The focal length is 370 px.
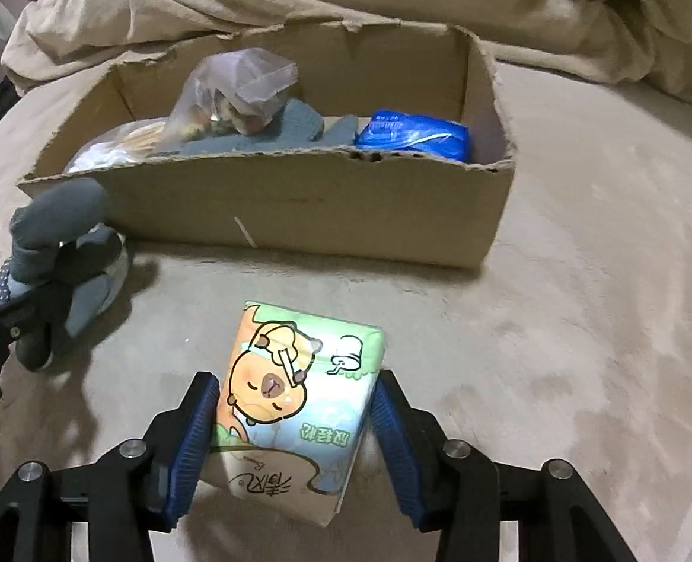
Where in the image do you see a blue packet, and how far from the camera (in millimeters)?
[418,136], 176 millimeters

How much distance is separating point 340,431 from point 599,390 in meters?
0.13

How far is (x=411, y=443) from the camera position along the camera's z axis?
0.08 metres

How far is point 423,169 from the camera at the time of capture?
4.38 inches

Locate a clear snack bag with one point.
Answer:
[234, 97]

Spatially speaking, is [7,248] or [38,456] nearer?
[38,456]

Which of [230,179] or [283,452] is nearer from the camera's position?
[283,452]

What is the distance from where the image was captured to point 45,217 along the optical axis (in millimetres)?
111

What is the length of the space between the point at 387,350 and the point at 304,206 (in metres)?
0.07

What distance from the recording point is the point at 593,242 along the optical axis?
0.17 m

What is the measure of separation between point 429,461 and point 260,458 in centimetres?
4.9

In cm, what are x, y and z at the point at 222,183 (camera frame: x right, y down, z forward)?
(-4.7, -3.8, 13.1)

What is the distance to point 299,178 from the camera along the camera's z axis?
12.4 centimetres

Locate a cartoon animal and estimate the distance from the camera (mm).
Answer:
(293, 388), 100 mm

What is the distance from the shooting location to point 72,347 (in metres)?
0.16

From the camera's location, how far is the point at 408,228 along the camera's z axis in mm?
143

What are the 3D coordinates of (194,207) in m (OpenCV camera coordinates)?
(-0.066, -0.033, 0.149)

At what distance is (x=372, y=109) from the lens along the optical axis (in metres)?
0.22

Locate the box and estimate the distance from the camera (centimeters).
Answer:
(299, 204), 13.8 centimeters

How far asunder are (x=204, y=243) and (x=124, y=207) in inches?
1.85

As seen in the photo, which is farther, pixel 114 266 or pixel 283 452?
pixel 114 266
